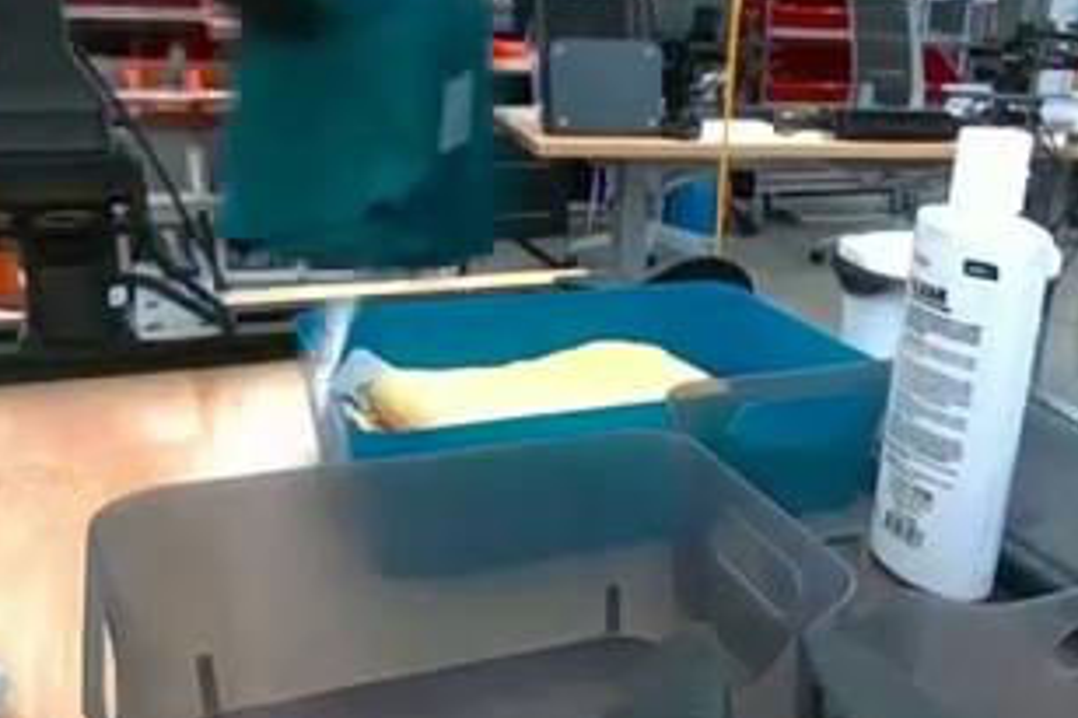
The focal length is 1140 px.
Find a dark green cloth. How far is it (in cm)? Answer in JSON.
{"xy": [362, 113], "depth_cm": 48.3}
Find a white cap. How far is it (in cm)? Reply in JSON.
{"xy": [992, 145], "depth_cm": 41.0}
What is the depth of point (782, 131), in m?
2.531
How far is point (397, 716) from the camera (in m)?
0.381
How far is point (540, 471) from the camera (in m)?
0.394
